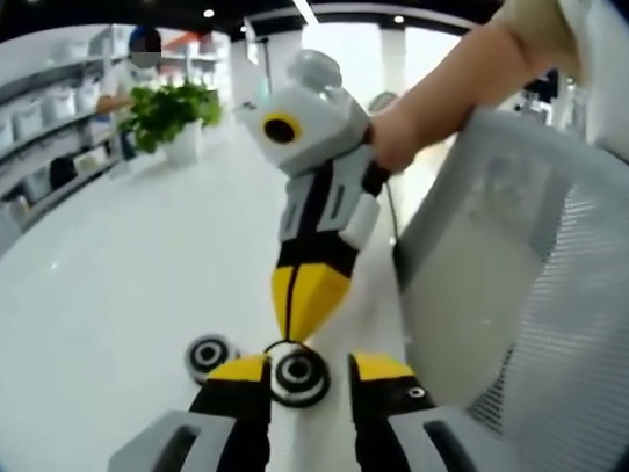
Does the camera see the point at <338, 451> at a greater distance than the point at <100, 183>? No.
Tell me how much more distant the point at <458, 267> is than the point at <297, 72>. Answer in a sentence. The point at <458, 267> sits deeper in the scene than the point at <297, 72>, by 6.8 centimeters.
Determine whether the point at <282, 363> is positioned farther from the camera than the point at <449, 99>. No.
Tell me the distance from the viewpoint to the metal wheel at <299, 376>. Answer in a sentence. From the lens, the metal wheel at <299, 376> is about 14.3 centimeters away.
I'm wondering how far the point at <458, 267> is from the metal wheel at <299, 376>. Answer in a sentence. Going straight from the metal wheel at <299, 376> to the point at <458, 267> covers 17.6 centimeters.
Work out how far the point at <134, 84> is from the camera's viewpoint. Answer in a sentence. The image puts the point at <134, 84> at a depth of 90.4 centimeters.
What is the true 3D distance from the point at <282, 363> to the point at <449, 99>? Answer in a sentence. A straight line from the point at <282, 363> to the point at <449, 99> would be 27.5 centimeters long.
